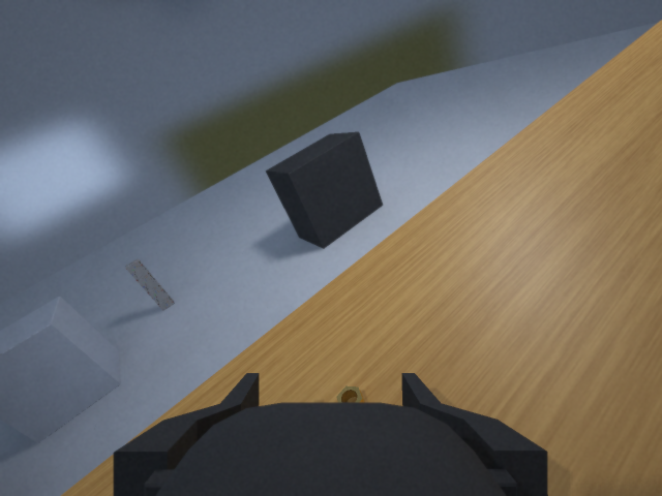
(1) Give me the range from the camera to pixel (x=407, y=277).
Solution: about 24.0 cm
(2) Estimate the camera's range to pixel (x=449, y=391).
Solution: about 16.0 cm
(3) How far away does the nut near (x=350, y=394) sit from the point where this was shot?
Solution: about 17.5 cm
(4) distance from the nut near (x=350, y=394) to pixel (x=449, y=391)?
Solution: about 5.1 cm
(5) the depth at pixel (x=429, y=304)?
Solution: about 21.1 cm
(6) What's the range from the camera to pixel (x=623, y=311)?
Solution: about 16.0 cm
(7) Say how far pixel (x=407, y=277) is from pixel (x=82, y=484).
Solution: about 24.5 cm
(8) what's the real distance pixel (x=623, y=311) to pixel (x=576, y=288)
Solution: about 2.3 cm
